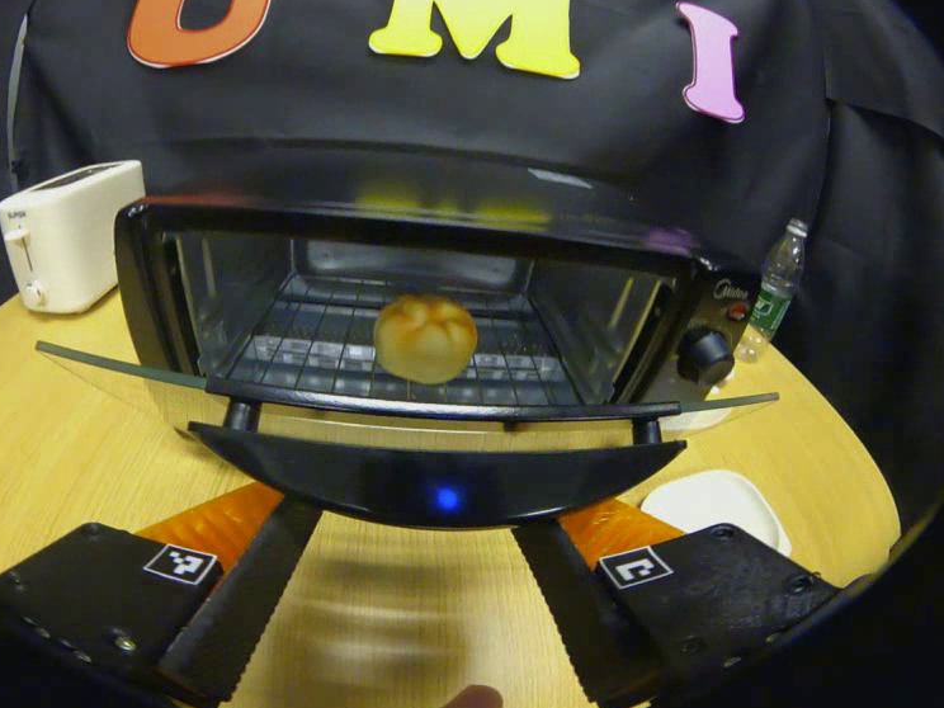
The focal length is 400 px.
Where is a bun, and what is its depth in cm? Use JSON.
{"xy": [423, 324], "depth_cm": 24.1}
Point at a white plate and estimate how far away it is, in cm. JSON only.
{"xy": [711, 498], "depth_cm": 20.6}
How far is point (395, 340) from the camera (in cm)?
24.4
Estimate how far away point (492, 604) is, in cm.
15.4
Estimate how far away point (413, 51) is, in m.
0.477
